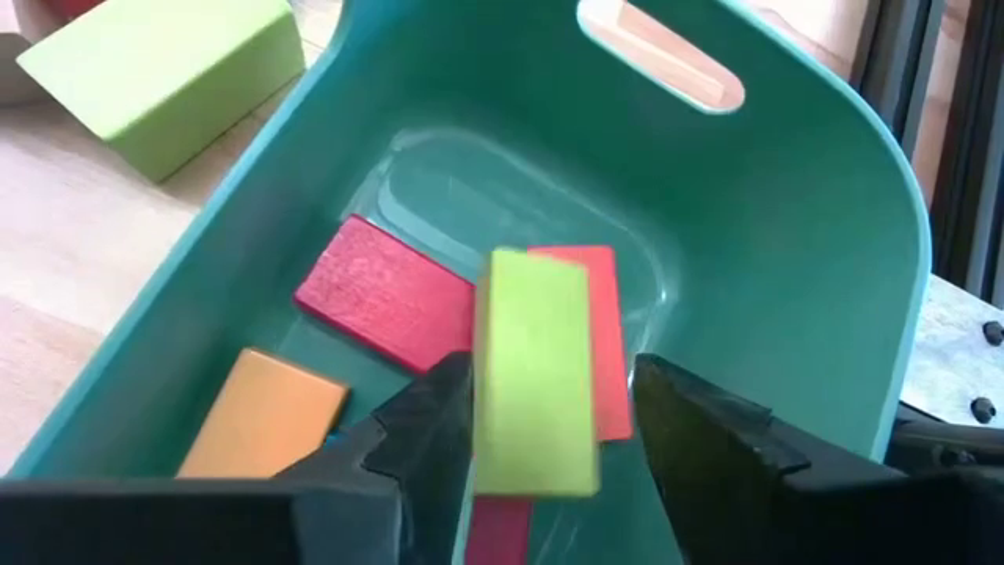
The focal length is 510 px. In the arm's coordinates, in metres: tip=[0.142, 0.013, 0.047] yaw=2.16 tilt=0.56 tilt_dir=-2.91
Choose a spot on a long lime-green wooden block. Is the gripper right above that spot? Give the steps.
Long lime-green wooden block: at (534, 369)
Spot straight below the gripper: (544, 370)
Offset right in the image ≈ -0.002 m
Offset up in the image ≈ 0.000 m
Image right, in the arm's axes = (cos(yaw), sin(yaw)) = (cos(2.16), sin(2.16)) = (-0.556, 0.831)
Image up, in the arm's axes = (-sin(yaw), cos(yaw)) = (-0.831, -0.556)
Move = offset right * image right + offset up * image up = -0.002 * (-0.556, 0.831) + 0.000 * (-0.831, -0.556) = (0.001, -0.002) m
Goal = tip + move = (0.142, 0.013) + (0.001, -0.002) = (0.143, 0.011) m
Distance to move = sqrt(0.001^2 + (-0.002)^2) = 0.002 m
Lined up (within 0.02 m)? 0.002 < 0.02, so yes
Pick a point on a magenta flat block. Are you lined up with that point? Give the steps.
Magenta flat block: at (383, 294)
Spot straight below the gripper: (544, 370)
Offset right in the image ≈ -0.038 m
Offset up in the image ≈ 0.022 m
Image right, in the arm's axes = (cos(yaw), sin(yaw)) = (cos(2.16), sin(2.16)) = (-0.556, 0.831)
Image up, in the arm's axes = (-sin(yaw), cos(yaw)) = (-0.831, -0.556)
Move = offset right * image right + offset up * image up = -0.038 * (-0.556, 0.831) + 0.022 * (-0.831, -0.556) = (0.003, -0.044) m
Goal = tip + move = (0.142, 0.013) + (0.003, -0.044) = (0.145, -0.031) m
Distance to move = sqrt(0.003^2 + (-0.044)^2) = 0.044 m
Lined up (within 0.02 m)? 0.044 >= 0.02, so no
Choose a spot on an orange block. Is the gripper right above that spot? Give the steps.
Orange block: at (264, 411)
Spot straight below the gripper: (544, 370)
Offset right in the image ≈ -0.068 m
Offset up in the image ≈ -0.011 m
Image right, in the arm's axes = (cos(yaw), sin(yaw)) = (cos(2.16), sin(2.16)) = (-0.556, 0.831)
Image up, in the arm's axes = (-sin(yaw), cos(yaw)) = (-0.831, -0.556)
Move = offset right * image right + offset up * image up = -0.068 * (-0.556, 0.831) + (-0.011) * (-0.831, -0.556) = (0.047, -0.050) m
Goal = tip + move = (0.142, 0.013) + (0.047, -0.050) = (0.189, -0.037) m
Distance to move = sqrt(0.047^2 + (-0.050)^2) = 0.069 m
Lined up (within 0.02 m)? 0.069 >= 0.02, so no
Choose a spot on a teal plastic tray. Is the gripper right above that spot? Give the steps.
Teal plastic tray: at (816, 204)
Spot straight below the gripper: (544, 370)
Offset right in the image ≈ 0.070 m
Offset up in the image ≈ 0.042 m
Image right, in the arm's axes = (cos(yaw), sin(yaw)) = (cos(2.16), sin(2.16)) = (-0.556, 0.831)
Image up, in the arm's axes = (-sin(yaw), cos(yaw)) = (-0.831, -0.556)
Move = offset right * image right + offset up * image up = 0.070 * (-0.556, 0.831) + 0.042 * (-0.831, -0.556) = (-0.074, 0.035) m
Goal = tip + move = (0.142, 0.013) + (-0.074, 0.035) = (0.068, 0.048) m
Distance to move = sqrt((-0.074)^2 + 0.035^2) = 0.082 m
Lined up (within 0.02 m)? 0.082 >= 0.02, so no
